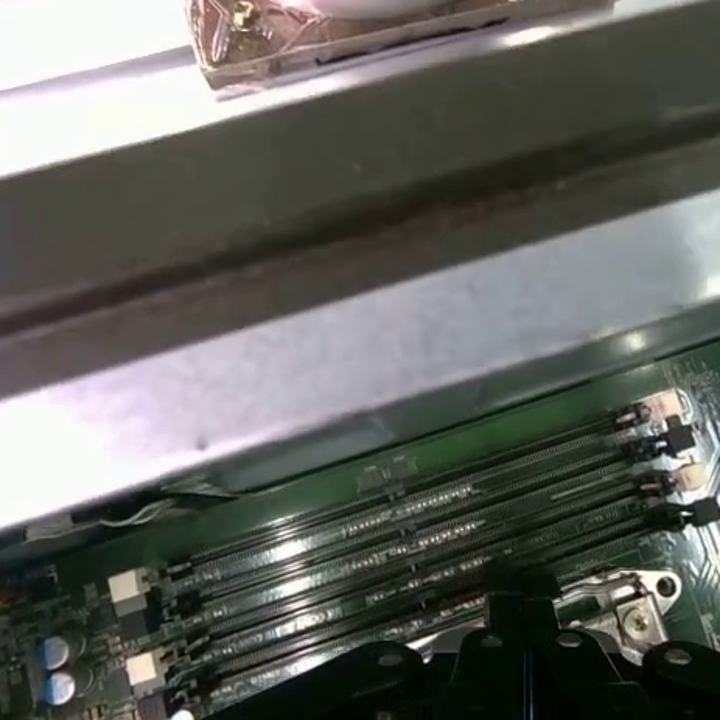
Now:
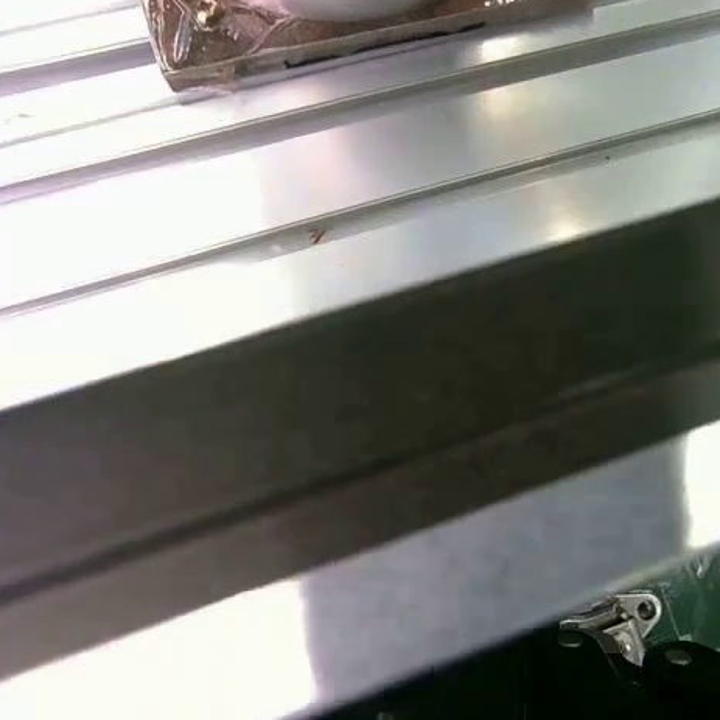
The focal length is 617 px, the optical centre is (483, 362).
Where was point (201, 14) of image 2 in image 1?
[238, 16]
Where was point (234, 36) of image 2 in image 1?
[268, 36]
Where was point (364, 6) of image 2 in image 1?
[390, 4]
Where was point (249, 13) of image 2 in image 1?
[282, 14]
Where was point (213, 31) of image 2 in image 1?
[249, 32]
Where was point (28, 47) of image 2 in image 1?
[83, 53]
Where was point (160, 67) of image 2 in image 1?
[200, 67]
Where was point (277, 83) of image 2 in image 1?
[309, 79]
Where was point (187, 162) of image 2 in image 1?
hidden
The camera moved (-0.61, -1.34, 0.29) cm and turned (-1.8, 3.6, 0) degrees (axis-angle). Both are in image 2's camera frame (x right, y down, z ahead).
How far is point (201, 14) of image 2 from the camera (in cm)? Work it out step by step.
Match in image 1: (238, 16)
Lens distortion: small
With the camera's turn undone = (238, 16) rotated by (1.8, -3.6, 0) degrees = (187, -20)
Parallax in y = -20 − 14 = -34 px
Pixels from centre = -20 − 362 = -382 px
Depth = (focal length × move down − pixels from centre × move ahead) ÷ parallax = (617 × (-1.34) − (-382) × 0.29) ÷ (-34) = (-826.78 − (-110.78)) ÷ (-34) = -716 ÷ (-34) = 21.1 cm
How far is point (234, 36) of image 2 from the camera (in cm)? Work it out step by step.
Match in image 1: (268, 36)
Lens distortion: small
With the camera's turn undone = (268, 36) rotated by (1.8, -3.6, 0) degrees = (219, 2)
Parallax in y = 2 − 36 = -34 px
Pixels from centre = 2 − 362 = -360 px
Depth = (focal length × move down − pixels from centre × move ahead) ÷ parallax = (617 × (-1.34) − (-360) × 0.29) ÷ (-34) = (-826.78 − (-104.4)) ÷ (-34) = -722.38 ÷ (-34) = 21.2 cm
